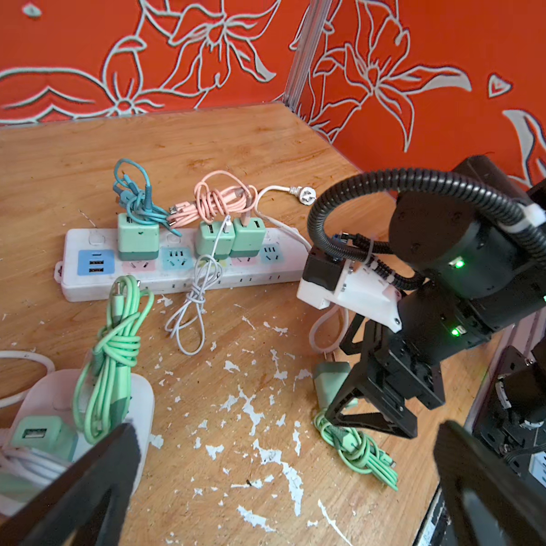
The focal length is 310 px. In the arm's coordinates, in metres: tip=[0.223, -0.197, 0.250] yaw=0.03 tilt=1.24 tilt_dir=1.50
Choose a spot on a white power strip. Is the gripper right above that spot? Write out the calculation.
White power strip: pixel (90, 268)
Going straight down, the gripper lands at: (198, 527)
Gap right in the image ≈ -0.157 m
Gap up in the image ≈ 0.200 m
Image right, in the arm's axes = (cos(yaw), sin(yaw)) = (cos(0.03), sin(0.03)) = (1.000, 0.030)
Image up, in the arm's axes = (-sin(yaw), cos(yaw)) = (-0.030, 1.000)
Move = gap right × image right + gap up × image up = -0.157 × (1.000, 0.030) + 0.200 × (-0.030, 1.000) = (-0.163, 0.195) m
Goal = tip + move = (0.223, -0.197) + (-0.163, 0.195) = (0.060, -0.002) m
Length of the move = √((-0.163)² + 0.195²) = 0.254 m
Lined up (within 0.02 m)? 0.254 ≥ 0.02, so no
